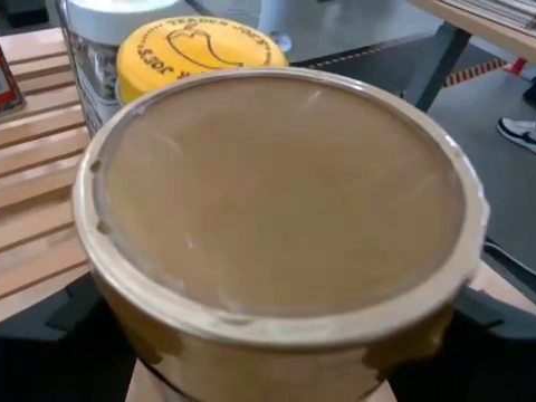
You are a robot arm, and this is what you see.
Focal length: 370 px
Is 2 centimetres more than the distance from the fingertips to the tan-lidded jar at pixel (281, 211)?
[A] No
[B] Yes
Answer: [A] No
